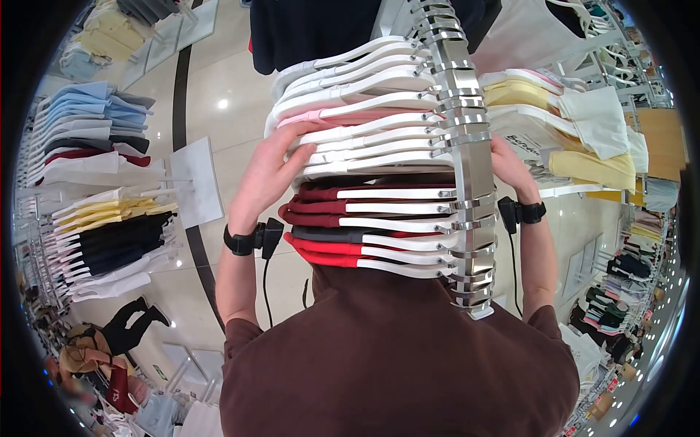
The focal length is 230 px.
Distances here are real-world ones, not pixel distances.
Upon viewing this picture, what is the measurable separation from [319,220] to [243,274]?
160 millimetres

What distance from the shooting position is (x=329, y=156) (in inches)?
12.67

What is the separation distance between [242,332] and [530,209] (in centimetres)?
53.0

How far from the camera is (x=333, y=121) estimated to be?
341mm

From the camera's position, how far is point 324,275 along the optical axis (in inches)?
20.19

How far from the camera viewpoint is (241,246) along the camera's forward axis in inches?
12.25

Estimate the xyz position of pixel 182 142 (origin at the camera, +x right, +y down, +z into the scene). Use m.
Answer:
(-1.220, -0.564, 1.179)

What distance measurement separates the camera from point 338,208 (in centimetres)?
32.8

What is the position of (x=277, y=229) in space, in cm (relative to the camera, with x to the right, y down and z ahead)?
(-12.2, 1.3, 34.4)

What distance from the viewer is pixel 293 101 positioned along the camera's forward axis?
0.305 metres

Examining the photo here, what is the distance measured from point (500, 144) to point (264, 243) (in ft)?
1.419

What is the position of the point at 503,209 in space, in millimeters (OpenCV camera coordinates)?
(279, -24, 351)

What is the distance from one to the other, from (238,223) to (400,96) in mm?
282

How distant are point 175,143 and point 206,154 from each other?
0.370 metres

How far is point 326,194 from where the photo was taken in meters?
0.348

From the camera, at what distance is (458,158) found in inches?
6.65

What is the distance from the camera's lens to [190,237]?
1.351 meters
